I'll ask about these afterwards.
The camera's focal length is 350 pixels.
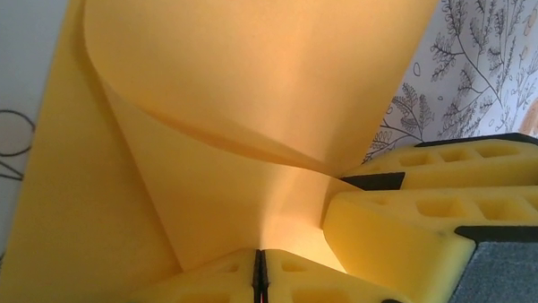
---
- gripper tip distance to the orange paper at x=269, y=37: 5.9 cm
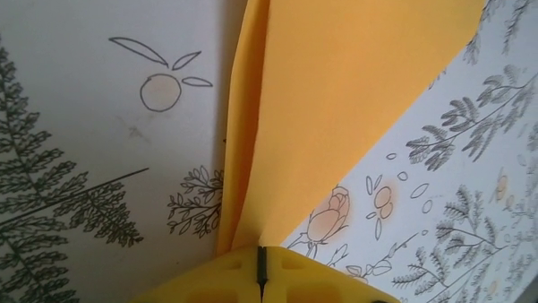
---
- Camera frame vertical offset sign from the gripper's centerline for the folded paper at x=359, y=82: Up
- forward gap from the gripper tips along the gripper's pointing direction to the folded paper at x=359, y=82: 3.0 cm
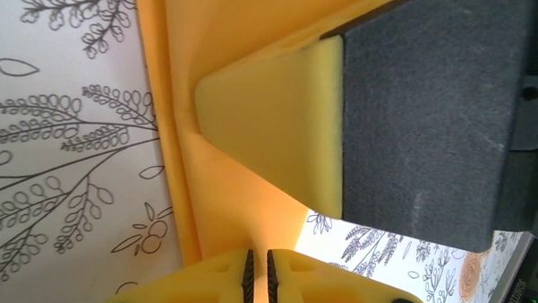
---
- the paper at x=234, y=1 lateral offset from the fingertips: 0.7 cm left
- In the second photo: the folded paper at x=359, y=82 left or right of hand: Right
